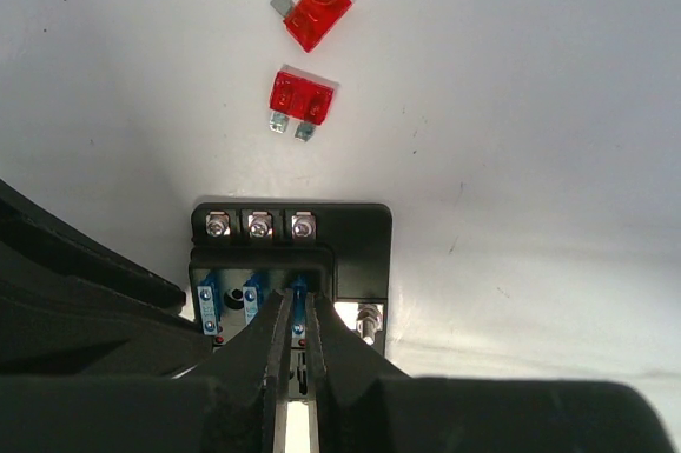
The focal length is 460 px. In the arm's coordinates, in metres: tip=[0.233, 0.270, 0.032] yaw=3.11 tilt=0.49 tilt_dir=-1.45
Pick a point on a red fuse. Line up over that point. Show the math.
Red fuse: pixel (308, 20)
Going straight down, the gripper lands at: (290, 295)
Gap right in the picture: about 0.003 m
Gap up in the picture: about 0.082 m
Picture right, in the arm's axes = (cos(yaw), sin(yaw)) = (cos(3.11), sin(3.11)) = (-1.000, 0.032)
Picture up, in the arm's axes = (-sin(yaw), cos(yaw)) = (-0.032, -1.000)
Move = gap right * picture right + gap up * picture up = 0.003 * (-1.000, 0.032) + 0.082 * (-0.032, -1.000) = (-0.006, -0.082) m
Target = tip + move = (0.233, 0.270) + (-0.006, -0.082) = (0.227, 0.188) m
Length of the move = sqrt((-0.006)^2 + (-0.082)^2) = 0.082 m
Lined up before the move (within 0.02 m)? 0.082 >= 0.02, so no
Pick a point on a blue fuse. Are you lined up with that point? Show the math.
Blue fuse: pixel (207, 293)
Going straight down, the gripper lands at: (290, 295)
Gap right in the picture: about -0.028 m
Gap up in the picture: about -0.001 m
Picture right, in the arm's axes = (cos(yaw), sin(yaw)) = (cos(3.11), sin(3.11)) = (-1.000, 0.032)
Picture up, in the arm's axes = (-sin(yaw), cos(yaw)) = (-0.032, -1.000)
Move = gap right * picture right + gap up * picture up = -0.028 * (-1.000, 0.032) + (-0.001) * (-0.032, -1.000) = (0.028, 0.000) m
Target = tip + move = (0.233, 0.270) + (0.028, 0.000) = (0.261, 0.270) m
Length of the move = sqrt(0.028^2 + 0.000^2) = 0.028 m
Lined up (within 0.02 m)? 0.028 >= 0.02, so no
